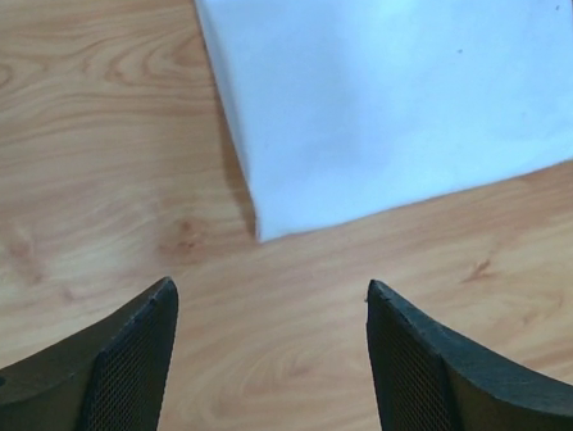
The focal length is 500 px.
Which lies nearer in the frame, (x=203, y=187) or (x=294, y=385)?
(x=203, y=187)

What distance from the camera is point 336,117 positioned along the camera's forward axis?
278 mm

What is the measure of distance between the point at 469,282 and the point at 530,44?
0.494ft

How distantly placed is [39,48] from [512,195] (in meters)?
0.299

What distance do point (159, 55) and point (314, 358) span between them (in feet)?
0.669

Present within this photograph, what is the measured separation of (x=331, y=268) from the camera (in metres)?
0.312

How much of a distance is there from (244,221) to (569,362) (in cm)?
25.9

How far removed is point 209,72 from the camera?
284 millimetres

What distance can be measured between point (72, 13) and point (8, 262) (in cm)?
14.0

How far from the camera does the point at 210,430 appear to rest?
12.13 inches

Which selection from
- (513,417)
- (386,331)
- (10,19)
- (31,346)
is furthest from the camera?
(31,346)

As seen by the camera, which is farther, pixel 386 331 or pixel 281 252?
pixel 281 252

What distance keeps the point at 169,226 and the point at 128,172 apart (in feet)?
0.125

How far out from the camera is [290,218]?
278 mm

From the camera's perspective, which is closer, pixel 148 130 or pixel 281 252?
pixel 148 130

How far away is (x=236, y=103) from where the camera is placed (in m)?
0.265

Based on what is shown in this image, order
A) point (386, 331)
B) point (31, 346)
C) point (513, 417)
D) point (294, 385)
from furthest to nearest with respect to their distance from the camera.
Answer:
point (294, 385), point (31, 346), point (386, 331), point (513, 417)

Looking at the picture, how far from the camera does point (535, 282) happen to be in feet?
1.131

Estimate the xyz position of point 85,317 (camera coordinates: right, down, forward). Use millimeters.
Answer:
(-117, 59, 284)

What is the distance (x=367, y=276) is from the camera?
31.8cm

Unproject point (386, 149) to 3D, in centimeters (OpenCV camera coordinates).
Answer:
(5.6, -3.7, 28.4)

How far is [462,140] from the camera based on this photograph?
0.290 metres

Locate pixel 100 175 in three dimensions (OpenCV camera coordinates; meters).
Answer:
(-0.104, -0.022, 0.277)
